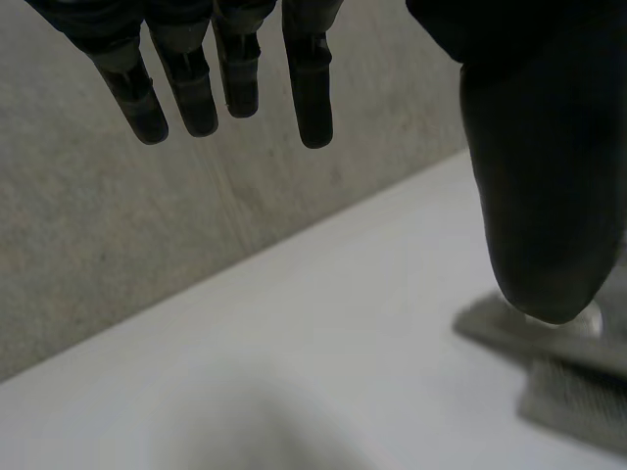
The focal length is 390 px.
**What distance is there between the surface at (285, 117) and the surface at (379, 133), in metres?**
0.211

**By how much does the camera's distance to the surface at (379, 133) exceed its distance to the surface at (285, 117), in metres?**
0.106

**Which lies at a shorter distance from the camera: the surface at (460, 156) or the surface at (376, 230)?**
surface at (376, 230)

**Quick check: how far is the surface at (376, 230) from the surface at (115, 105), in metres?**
0.421

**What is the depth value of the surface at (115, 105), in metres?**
0.541

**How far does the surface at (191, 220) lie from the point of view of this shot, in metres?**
0.611

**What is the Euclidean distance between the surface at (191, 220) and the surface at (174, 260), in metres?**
0.068

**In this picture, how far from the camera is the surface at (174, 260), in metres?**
0.604

